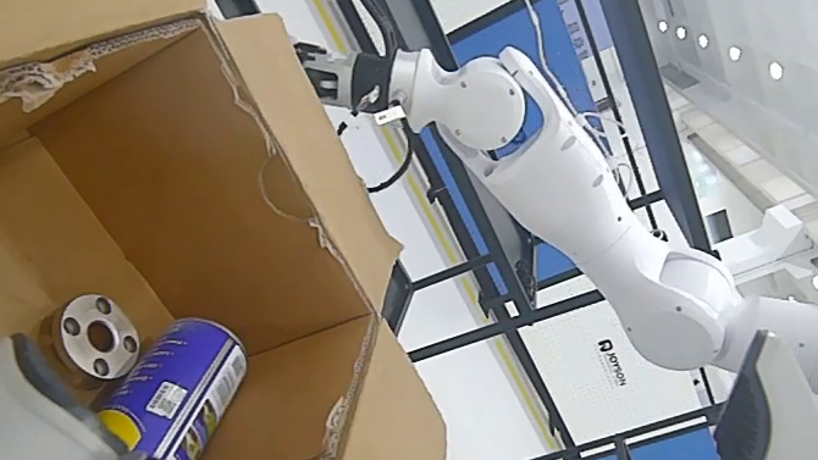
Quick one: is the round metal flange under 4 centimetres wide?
No
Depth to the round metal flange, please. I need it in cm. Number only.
33.3
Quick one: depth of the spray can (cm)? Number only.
34.5
